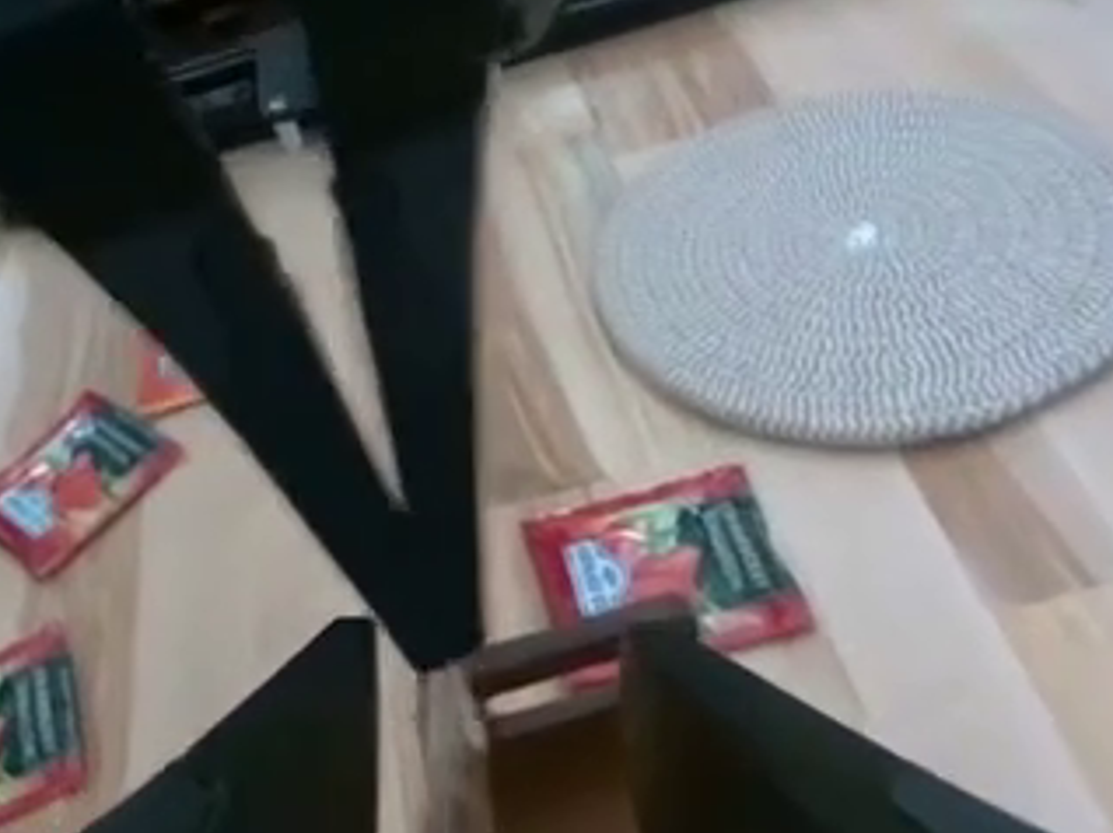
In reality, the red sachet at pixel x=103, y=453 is 0.072 m wide.
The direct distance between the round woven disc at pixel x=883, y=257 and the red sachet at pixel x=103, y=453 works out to 0.307 m.
